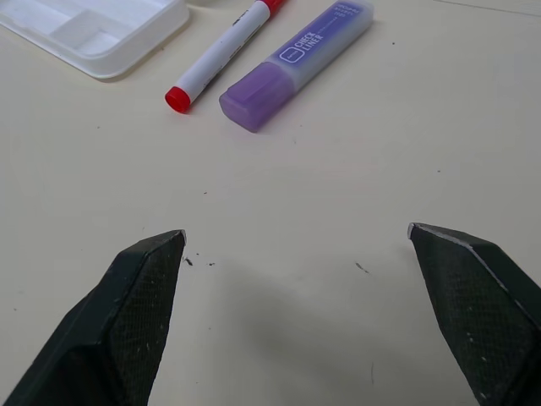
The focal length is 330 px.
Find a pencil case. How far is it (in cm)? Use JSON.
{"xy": [92, 30], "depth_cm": 23.6}
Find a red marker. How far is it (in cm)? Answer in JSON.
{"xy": [218, 62], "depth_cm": 19.9}
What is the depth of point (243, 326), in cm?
11.5
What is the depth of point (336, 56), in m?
0.196
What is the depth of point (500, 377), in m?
0.064
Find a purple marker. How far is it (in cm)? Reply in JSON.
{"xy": [295, 62], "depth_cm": 18.2}
